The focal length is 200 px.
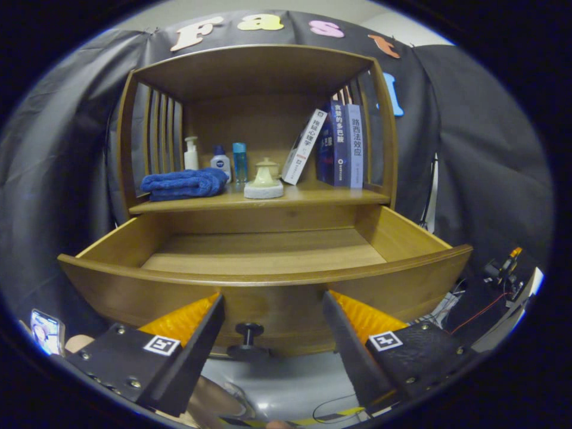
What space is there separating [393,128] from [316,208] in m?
0.28

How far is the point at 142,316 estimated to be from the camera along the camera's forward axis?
0.13 metres

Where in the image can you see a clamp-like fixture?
(501, 271)

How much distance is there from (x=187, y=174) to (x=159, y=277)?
0.30m

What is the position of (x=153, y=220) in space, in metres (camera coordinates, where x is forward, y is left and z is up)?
(0.375, 0.304, -0.013)

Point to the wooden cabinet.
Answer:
[257,72]

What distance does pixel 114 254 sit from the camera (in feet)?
0.75

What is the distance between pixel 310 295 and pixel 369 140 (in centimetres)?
42.8

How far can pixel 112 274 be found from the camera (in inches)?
4.63

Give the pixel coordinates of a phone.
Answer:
[45,330]

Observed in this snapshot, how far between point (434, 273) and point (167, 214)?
55.1 cm

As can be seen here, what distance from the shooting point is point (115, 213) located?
57.4 cm

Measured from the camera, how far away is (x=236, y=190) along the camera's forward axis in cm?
45.5

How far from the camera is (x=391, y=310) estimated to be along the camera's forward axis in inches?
6.20

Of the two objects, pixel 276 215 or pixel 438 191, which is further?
pixel 438 191

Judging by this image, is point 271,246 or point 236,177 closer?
point 271,246

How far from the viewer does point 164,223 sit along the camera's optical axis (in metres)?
0.42

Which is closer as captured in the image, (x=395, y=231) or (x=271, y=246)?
(x=395, y=231)

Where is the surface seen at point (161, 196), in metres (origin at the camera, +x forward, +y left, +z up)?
(0.359, 0.267, 0.047)

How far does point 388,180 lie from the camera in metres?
0.35

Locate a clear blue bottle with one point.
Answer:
(239, 162)
